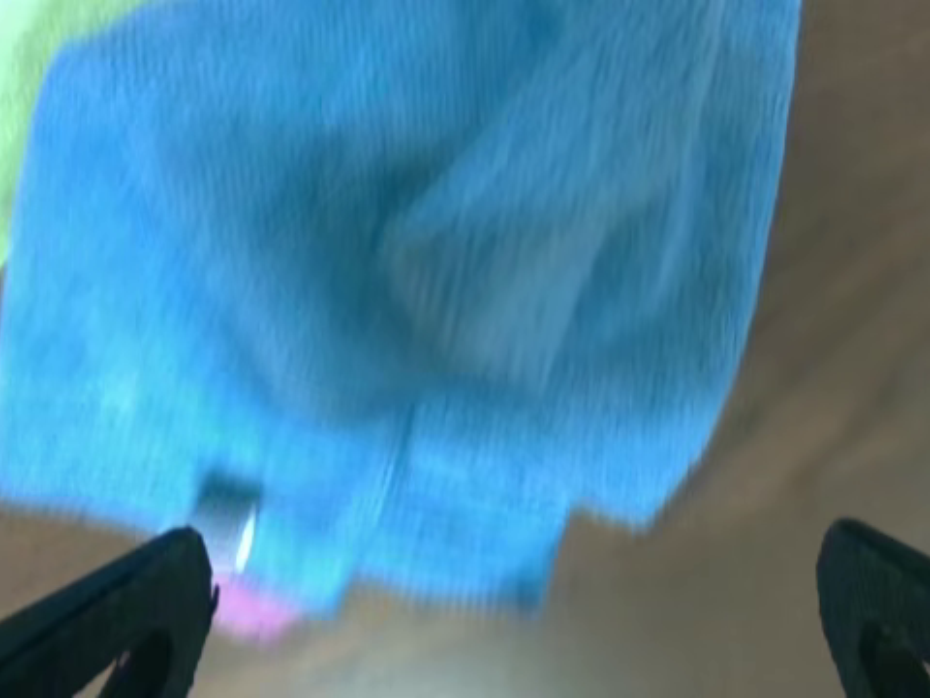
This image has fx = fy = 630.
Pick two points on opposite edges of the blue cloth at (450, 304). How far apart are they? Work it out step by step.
Physical size ≈ 21.0 cm
Edge pixels: (0, 304), (752, 304)
Apparent size = 752 - 0 = 752 px
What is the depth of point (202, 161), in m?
0.145
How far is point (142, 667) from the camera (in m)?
0.083
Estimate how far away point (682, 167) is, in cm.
17.1
